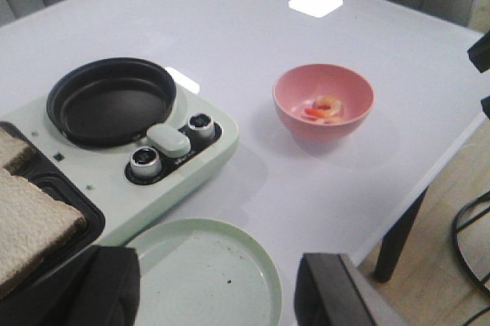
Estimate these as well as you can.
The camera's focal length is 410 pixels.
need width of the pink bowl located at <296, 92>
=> 12.9 centimeters
